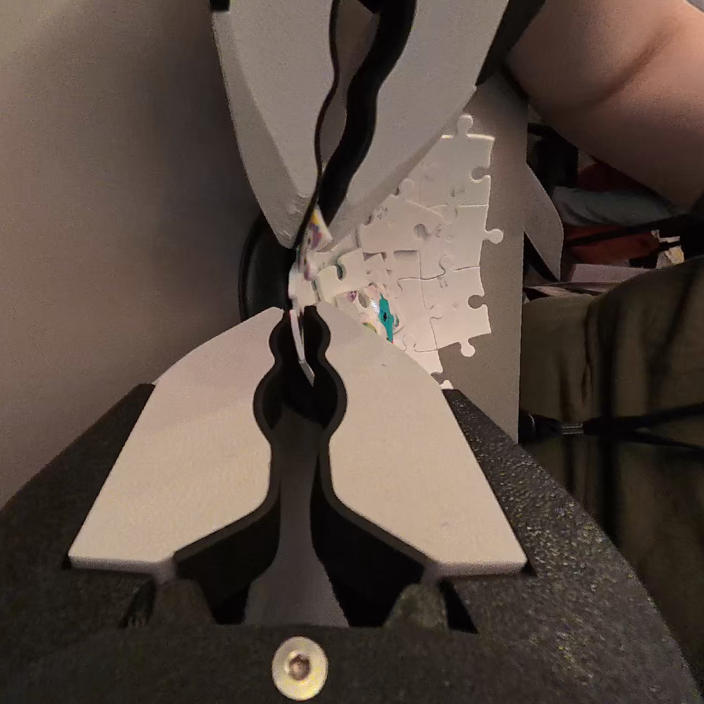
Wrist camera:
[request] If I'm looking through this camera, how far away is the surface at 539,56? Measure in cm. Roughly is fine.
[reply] 30 cm
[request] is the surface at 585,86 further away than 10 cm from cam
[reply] yes
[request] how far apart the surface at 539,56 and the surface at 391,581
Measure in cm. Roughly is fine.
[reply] 34 cm
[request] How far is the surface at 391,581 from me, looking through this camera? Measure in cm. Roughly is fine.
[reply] 7 cm
